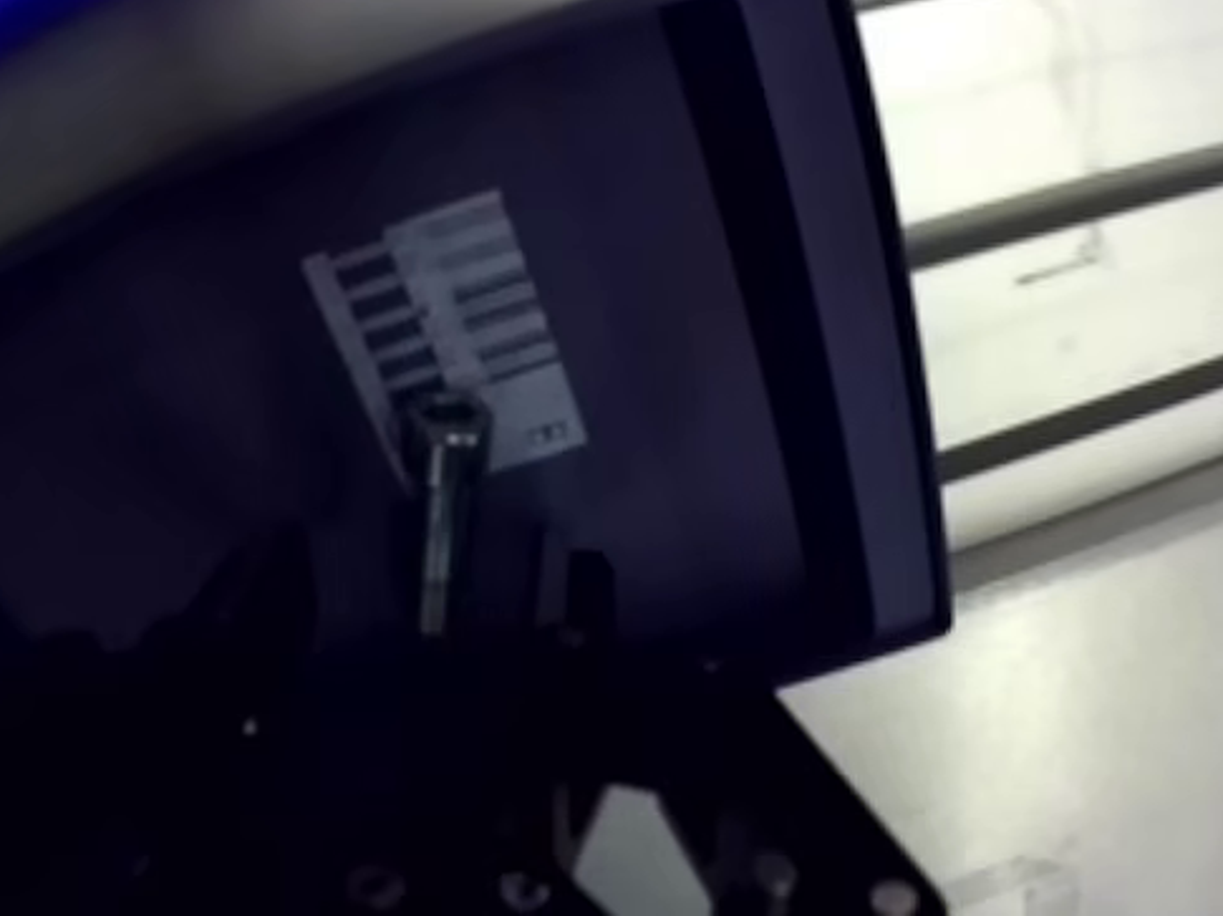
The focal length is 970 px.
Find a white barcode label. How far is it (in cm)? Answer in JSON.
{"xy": [429, 301], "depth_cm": 16.1}
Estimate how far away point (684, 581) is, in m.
0.194
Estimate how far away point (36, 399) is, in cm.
16.5
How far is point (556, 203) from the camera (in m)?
0.154
